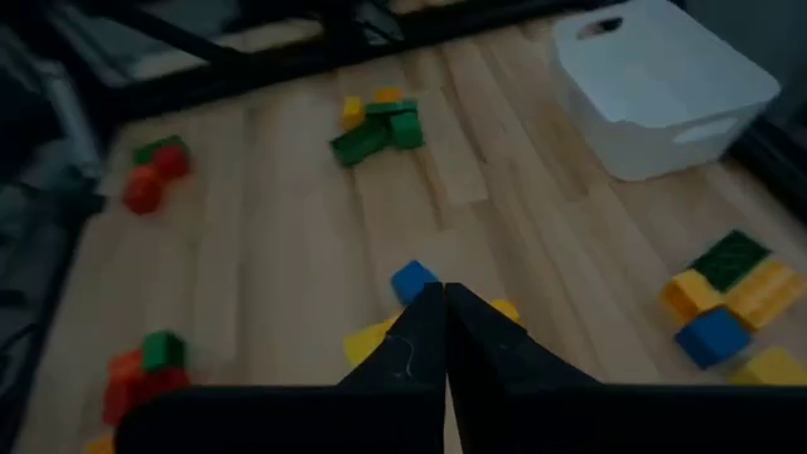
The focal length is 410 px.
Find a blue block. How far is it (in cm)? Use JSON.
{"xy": [713, 338], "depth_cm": 29.3}
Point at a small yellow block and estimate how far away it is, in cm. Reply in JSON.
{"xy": [690, 296], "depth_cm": 31.1}
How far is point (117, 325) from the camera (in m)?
0.403
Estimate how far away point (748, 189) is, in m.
0.394
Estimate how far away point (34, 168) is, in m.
0.564
